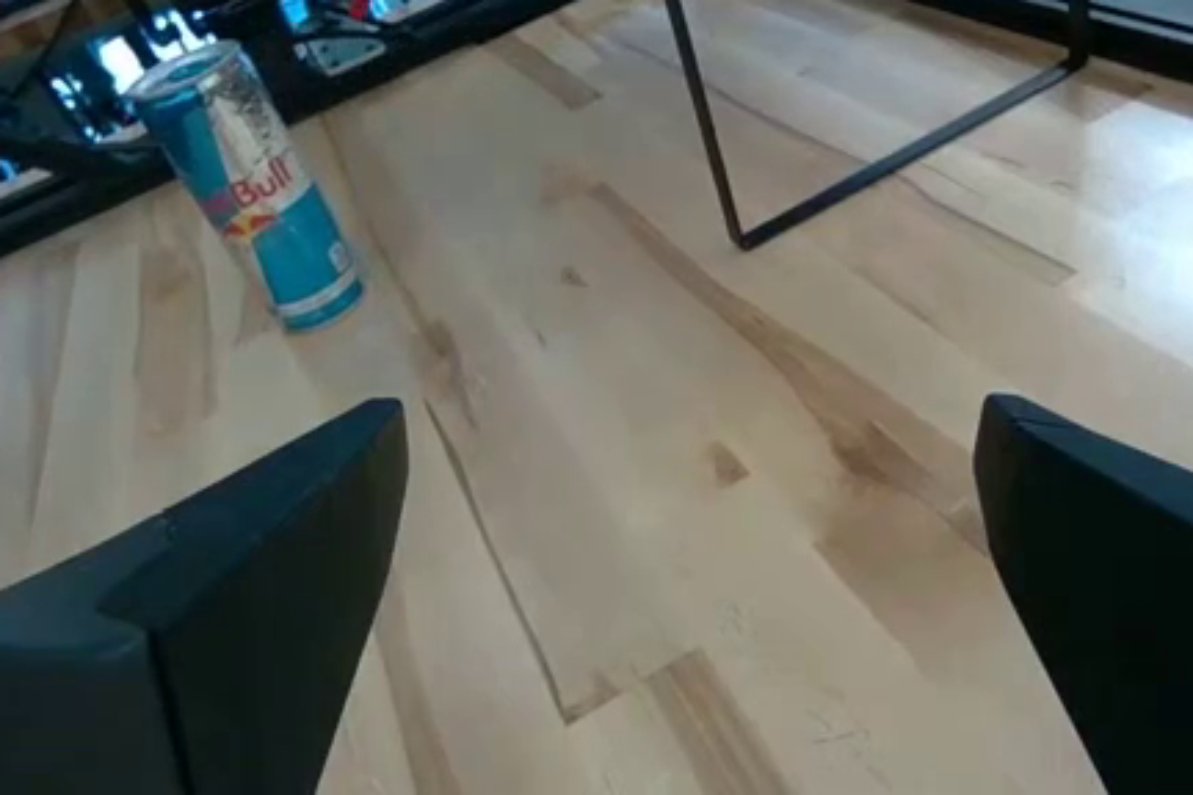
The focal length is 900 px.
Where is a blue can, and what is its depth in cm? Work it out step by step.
Location: (200, 100)
Edges: (178, 58), (321, 322)
Apparent size = sqrt((321 - 178)^2 + (322 - 58)^2) = 300 px
True size ≈ 14.0 cm
Distance from the camera = focal length * true size / apparent size = 900 * 14.0 / 300 = 42.0 cm
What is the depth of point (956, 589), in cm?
24.8
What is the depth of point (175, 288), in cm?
53.6
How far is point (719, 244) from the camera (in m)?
0.408
